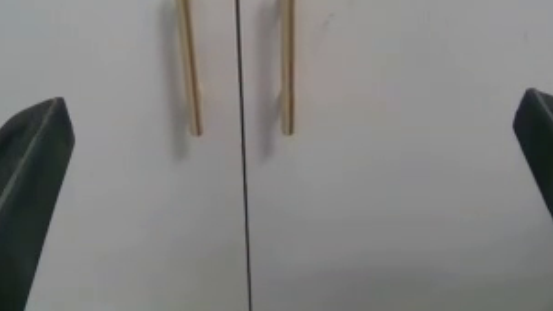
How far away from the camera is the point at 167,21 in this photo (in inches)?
18.17

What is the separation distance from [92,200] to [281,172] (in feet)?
0.596

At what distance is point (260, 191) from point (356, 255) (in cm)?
13.1

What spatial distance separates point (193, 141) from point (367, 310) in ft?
0.957

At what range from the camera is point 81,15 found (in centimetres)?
45.5

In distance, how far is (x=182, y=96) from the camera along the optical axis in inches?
19.73

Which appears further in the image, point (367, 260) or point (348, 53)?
point (367, 260)

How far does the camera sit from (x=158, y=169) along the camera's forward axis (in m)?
0.545

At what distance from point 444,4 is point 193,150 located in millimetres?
243

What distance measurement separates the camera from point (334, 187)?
0.566m

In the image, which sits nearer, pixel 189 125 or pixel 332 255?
pixel 189 125

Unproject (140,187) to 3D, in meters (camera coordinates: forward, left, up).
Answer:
(0.556, 0.128, -0.030)

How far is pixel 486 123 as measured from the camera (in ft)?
1.748

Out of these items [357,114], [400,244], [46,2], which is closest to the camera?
[46,2]

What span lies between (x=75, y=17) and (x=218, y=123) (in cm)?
14.6

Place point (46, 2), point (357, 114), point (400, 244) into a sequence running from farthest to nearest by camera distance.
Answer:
1. point (400, 244)
2. point (357, 114)
3. point (46, 2)

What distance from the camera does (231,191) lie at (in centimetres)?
56.3

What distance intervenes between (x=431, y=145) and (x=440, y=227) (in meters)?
0.105

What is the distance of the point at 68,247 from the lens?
60.1 centimetres

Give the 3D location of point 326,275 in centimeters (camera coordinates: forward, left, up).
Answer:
(63.7, -5.2, -12.6)

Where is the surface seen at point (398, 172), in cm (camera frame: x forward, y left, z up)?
(56.1, -11.2, -1.6)

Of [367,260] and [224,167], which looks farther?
[367,260]

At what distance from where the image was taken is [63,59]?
18.79 inches
